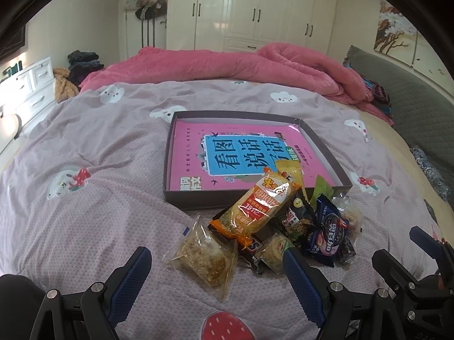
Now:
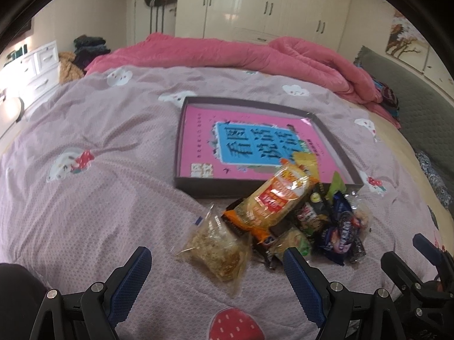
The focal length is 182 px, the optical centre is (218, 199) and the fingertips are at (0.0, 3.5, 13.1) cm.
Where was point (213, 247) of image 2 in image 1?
[200, 254]
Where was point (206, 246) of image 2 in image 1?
[193, 254]
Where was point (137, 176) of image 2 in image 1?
[130, 191]
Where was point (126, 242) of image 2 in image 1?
[122, 253]
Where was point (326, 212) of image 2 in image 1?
[308, 216]
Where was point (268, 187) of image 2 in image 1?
[250, 196]
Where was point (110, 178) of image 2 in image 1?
[105, 194]
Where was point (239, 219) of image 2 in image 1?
[223, 227]
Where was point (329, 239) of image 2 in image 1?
[315, 242]
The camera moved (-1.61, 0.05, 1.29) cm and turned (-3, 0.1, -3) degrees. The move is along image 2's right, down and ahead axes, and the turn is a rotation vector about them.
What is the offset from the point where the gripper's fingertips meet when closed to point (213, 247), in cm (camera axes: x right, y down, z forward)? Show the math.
Same point in image 1: (200, 254)
Lens distortion: small
Corrected for the turn = (200, 254) rotated by (3, -0.1, 3) degrees = (197, 243)
Disparity in x = 197 - 213 = -16 px
Pixels from centre = 197 - 218 = -21 px
Depth = (focal length * move right - pixels from centre * move ahead) / disparity = (182 * (-1.61) - (-21) * 1.29) / (-16) = (-293.02 - (-27.09)) / (-16) = -265.93 / (-16) = 16.6 cm
Right of the camera = (x - centre x) * depth / focal length = (213 - 218) * 16.6 / 182 = -0.5 cm
Down from the camera = (y - centre y) * depth / focal length = (247 - 199) * 16.6 / 182 = 4.4 cm
Offset = (right, down, depth) - fingertips = (-0.5, 4.4, 16.6) - (0.0, 3.5, 13.1) = (-0.5, 0.9, 3.5) cm
If I closed now, would that point be between the fingertips? no
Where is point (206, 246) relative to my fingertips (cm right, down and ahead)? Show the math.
Same point in image 1: (193, 254)
Lens distortion: small
Corrected for the turn = (193, 254) rotated by (3, -0.1, 3) degrees = (190, 242)
Disparity in x = 190 - 206 = -16 px
Pixels from centre = 190 - 218 = -28 px
Depth = (focal length * move right - pixels from centre * move ahead) / disparity = (182 * (-1.61) - (-28) * 1.29) / (-16) = (-293.02 - (-36.12)) / (-16) = -256.9 / (-16) = 16.1 cm
Right of the camera = (x - centre x) * depth / focal length = (206 - 218) * 16.1 / 182 = -1.1 cm
Down from the camera = (y - centre y) * depth / focal length = (246 - 199) * 16.1 / 182 = 4.2 cm
Offset = (right, down, depth) - fingertips = (-1.1, 4.2, 16.1) - (0.0, 3.5, 13.1) = (-1.1, 0.7, 3.0) cm
If I closed now, would that point be between the fingertips? no
